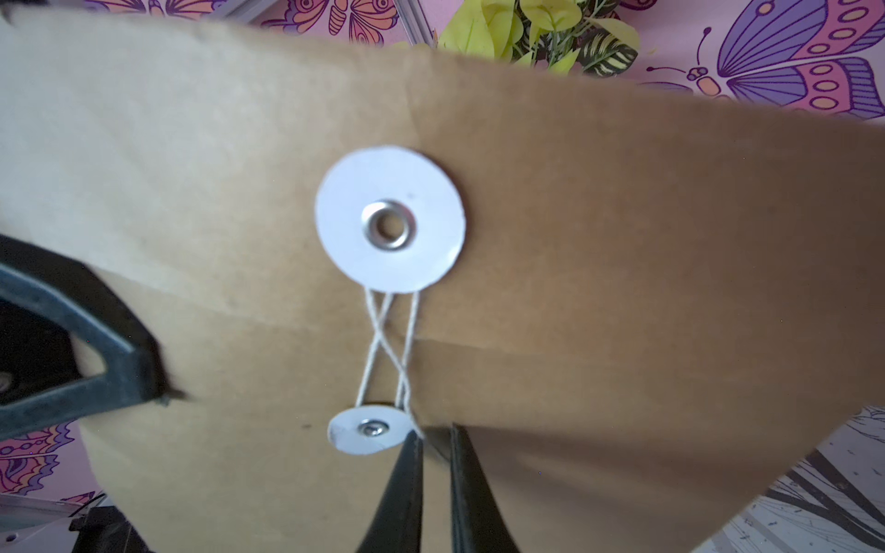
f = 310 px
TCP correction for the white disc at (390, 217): 9 millimeters left / 71 millimeters up
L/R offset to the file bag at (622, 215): 33 millimeters right
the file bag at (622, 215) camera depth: 56 millimeters
